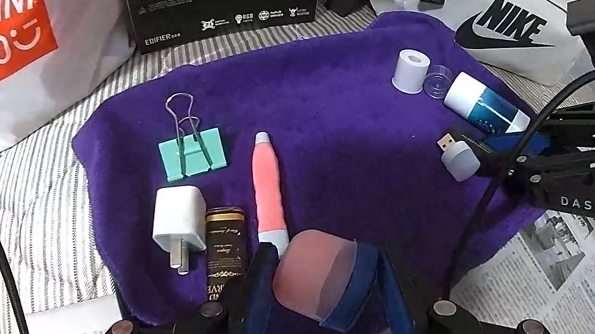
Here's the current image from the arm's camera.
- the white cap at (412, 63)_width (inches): 1
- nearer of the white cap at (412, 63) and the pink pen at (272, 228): pink pen
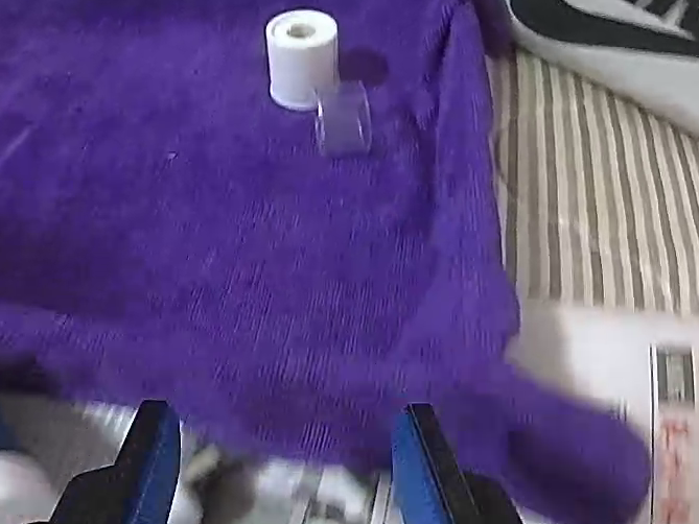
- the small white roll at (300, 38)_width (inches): 1
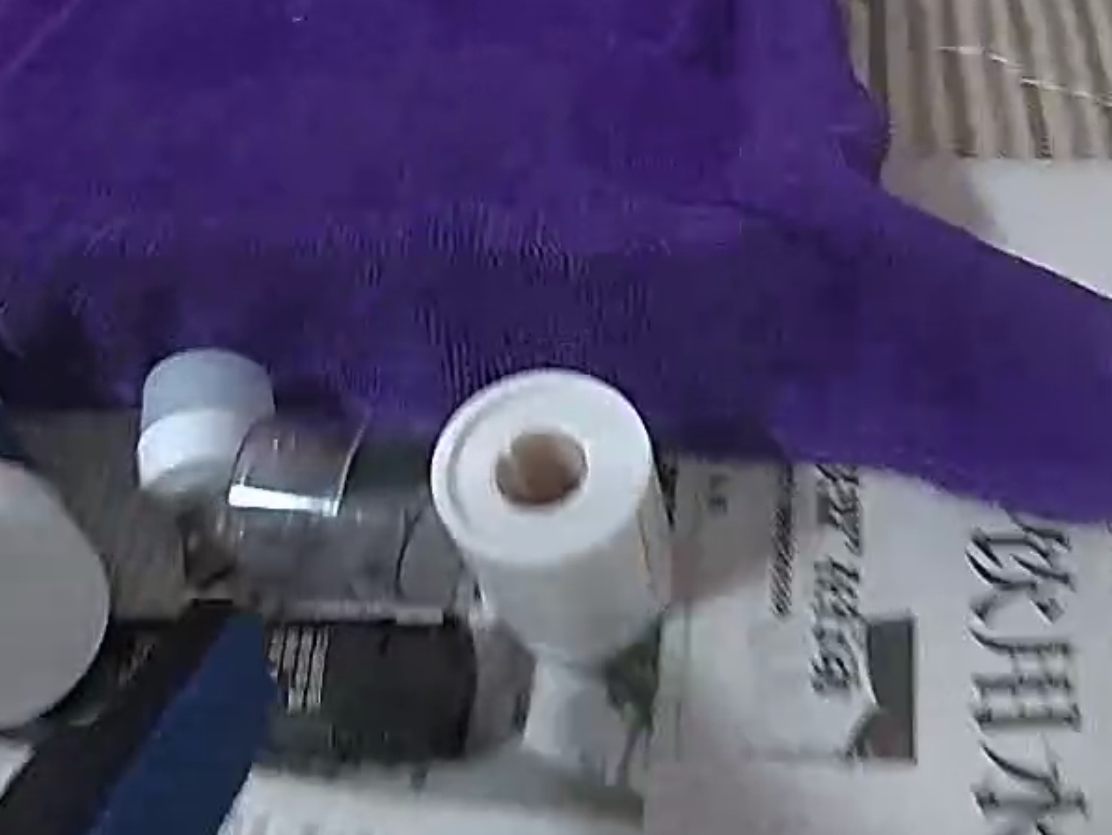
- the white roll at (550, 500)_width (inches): 1
